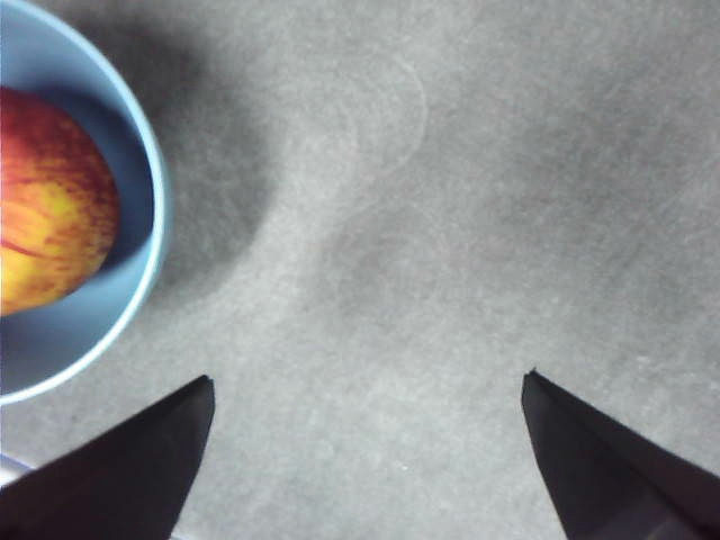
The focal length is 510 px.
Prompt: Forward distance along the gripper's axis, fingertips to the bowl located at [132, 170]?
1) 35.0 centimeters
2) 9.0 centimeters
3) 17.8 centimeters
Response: 2) 9.0 centimeters

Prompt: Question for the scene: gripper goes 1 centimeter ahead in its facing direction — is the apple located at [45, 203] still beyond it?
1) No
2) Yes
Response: 2) Yes

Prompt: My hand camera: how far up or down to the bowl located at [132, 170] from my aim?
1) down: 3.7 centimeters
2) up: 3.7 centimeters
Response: 2) up: 3.7 centimeters

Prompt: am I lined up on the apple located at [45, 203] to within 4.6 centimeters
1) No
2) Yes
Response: 1) No

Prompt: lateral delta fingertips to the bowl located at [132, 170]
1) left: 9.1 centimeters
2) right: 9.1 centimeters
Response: 1) left: 9.1 centimeters

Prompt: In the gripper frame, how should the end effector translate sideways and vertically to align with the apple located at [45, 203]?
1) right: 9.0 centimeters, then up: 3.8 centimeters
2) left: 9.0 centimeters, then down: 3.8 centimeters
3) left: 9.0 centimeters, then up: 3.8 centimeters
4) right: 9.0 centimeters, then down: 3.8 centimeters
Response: 3) left: 9.0 centimeters, then up: 3.8 centimeters

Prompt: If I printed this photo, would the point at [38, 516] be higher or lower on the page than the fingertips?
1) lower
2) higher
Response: 1) lower

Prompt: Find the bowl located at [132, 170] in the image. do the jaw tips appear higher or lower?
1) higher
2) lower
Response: 2) lower

